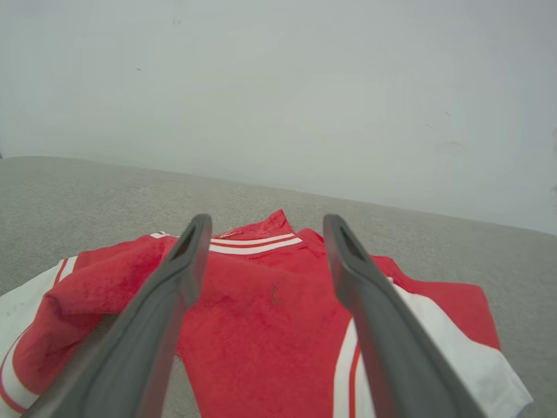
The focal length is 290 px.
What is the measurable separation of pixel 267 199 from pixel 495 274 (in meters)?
0.290

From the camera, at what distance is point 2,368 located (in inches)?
6.39

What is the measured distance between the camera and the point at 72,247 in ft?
0.964

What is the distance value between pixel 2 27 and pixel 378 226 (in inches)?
38.87

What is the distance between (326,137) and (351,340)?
0.445 metres

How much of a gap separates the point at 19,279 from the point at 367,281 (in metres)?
0.326

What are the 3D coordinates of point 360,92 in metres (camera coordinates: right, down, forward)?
(0.150, -0.215, 0.524)

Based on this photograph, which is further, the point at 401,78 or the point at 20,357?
the point at 401,78

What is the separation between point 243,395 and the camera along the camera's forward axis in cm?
16.7

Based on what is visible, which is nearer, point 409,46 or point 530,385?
point 530,385

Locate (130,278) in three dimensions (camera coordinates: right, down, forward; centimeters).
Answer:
(-10.9, 5.1, 20.2)

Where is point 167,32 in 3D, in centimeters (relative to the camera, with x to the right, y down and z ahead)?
(-22.6, -35.9, 55.3)

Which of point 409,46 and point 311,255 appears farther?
point 409,46

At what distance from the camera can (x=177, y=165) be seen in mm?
693

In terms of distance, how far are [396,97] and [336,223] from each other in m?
0.501

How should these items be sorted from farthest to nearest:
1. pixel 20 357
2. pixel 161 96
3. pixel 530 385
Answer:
pixel 161 96
pixel 530 385
pixel 20 357

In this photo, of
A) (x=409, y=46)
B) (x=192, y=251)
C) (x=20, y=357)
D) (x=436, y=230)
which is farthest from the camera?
(x=409, y=46)

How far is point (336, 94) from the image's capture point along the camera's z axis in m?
0.535

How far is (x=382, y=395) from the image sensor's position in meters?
0.062

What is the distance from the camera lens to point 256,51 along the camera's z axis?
53.3cm

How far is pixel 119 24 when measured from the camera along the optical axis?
568 millimetres

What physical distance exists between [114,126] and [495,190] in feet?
2.810

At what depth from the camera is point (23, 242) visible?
0.296 meters
